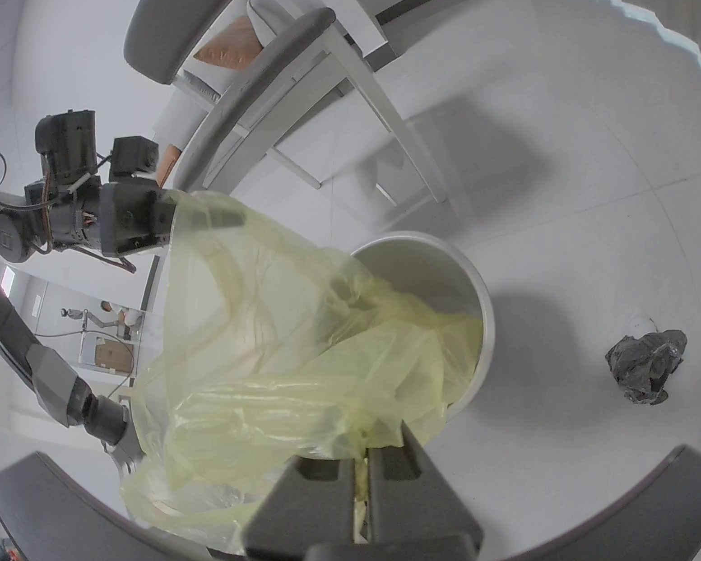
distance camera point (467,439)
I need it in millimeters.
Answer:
About 344 mm
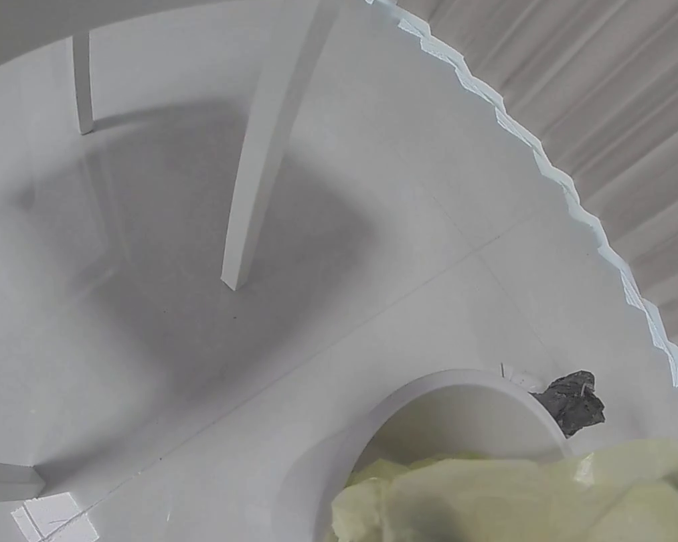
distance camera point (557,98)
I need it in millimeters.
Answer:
About 993 mm
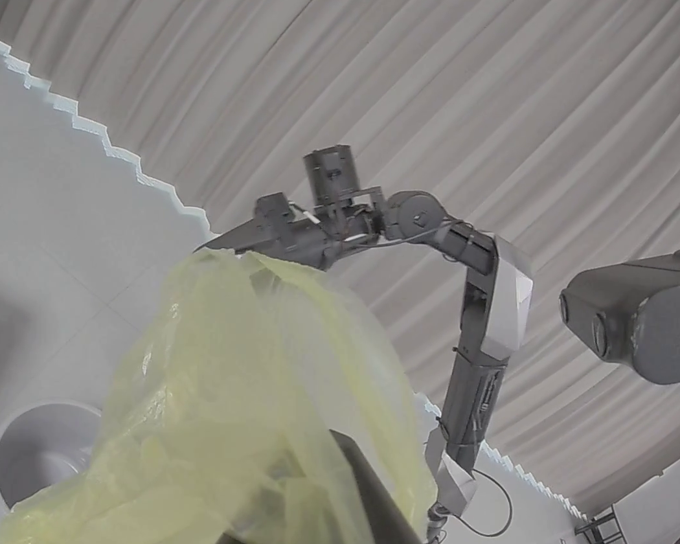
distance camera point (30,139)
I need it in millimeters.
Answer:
About 926 mm
